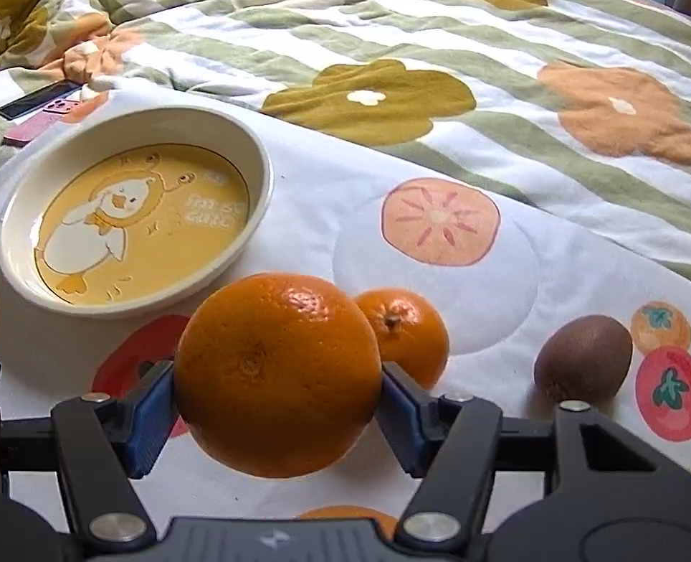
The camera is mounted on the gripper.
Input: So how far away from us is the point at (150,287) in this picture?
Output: 320 mm
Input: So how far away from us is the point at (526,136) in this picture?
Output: 683 mm
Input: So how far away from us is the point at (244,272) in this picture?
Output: 334 mm
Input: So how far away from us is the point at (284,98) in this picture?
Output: 765 mm
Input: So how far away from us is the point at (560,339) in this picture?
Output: 271 mm
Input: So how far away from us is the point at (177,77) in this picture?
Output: 827 mm
